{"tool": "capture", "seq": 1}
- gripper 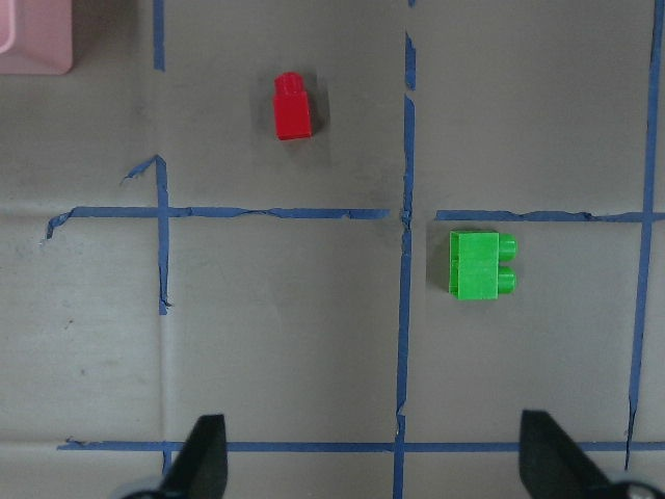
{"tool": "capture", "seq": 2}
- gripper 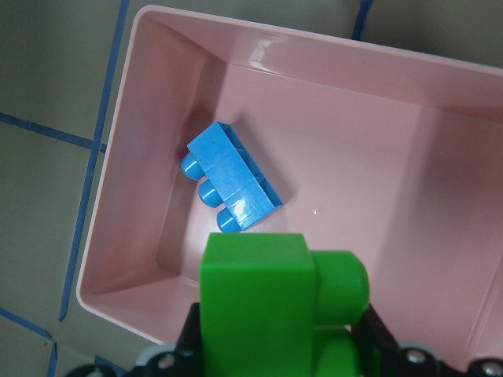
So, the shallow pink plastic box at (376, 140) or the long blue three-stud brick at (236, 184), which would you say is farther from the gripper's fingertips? the shallow pink plastic box
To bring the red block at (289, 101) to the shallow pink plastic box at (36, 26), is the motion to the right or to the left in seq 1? left
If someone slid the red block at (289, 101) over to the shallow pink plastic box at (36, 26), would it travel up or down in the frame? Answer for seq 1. up
